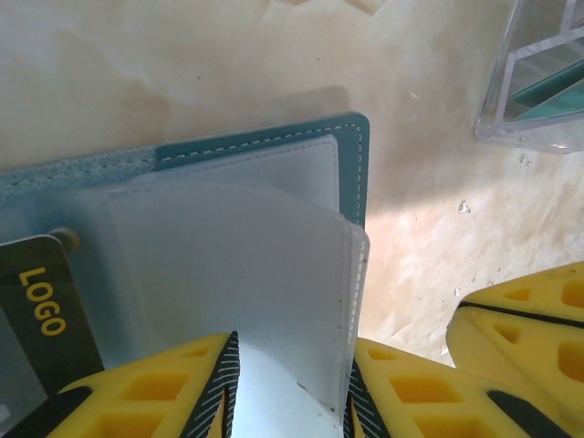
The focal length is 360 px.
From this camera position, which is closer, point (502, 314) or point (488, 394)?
point (488, 394)

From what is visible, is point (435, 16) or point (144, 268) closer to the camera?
point (144, 268)

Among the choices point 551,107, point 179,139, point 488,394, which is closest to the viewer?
point 488,394

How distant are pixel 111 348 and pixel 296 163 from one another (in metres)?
0.065

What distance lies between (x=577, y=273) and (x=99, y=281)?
11.7cm

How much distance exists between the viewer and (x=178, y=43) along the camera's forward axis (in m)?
0.076

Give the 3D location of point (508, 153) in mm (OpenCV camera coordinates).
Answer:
(110, -34, 175)

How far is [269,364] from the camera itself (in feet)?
0.357

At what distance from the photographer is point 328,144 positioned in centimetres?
10.3

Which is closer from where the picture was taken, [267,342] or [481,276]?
[267,342]

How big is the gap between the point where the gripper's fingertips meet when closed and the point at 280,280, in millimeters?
21

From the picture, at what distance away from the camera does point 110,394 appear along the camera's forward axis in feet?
0.202

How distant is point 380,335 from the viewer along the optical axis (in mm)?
166

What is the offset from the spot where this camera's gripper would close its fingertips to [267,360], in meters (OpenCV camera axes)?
(-0.006, 0.008, 0.015)

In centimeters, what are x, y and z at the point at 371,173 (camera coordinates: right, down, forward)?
(3.0, -1.7, 12.4)

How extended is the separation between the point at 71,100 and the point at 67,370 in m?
0.054

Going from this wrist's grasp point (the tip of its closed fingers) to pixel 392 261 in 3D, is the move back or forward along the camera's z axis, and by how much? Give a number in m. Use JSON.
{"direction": "forward", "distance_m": 0.057}

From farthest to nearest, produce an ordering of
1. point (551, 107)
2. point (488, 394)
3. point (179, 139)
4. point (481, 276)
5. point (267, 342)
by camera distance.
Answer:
point (481, 276) > point (551, 107) > point (267, 342) > point (179, 139) > point (488, 394)

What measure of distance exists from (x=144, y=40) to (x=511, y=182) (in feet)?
0.618

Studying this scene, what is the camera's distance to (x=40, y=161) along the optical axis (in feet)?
0.226

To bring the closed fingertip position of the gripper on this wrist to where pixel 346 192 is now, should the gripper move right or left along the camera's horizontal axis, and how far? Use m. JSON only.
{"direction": "right", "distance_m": 0.019}

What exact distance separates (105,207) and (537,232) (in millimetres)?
261

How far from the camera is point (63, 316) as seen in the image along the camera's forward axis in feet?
0.226

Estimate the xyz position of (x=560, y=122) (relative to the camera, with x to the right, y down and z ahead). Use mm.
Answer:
(105, -38, 136)

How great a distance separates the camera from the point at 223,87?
0.277ft

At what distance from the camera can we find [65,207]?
0.069 m

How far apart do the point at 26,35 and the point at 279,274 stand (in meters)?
0.078
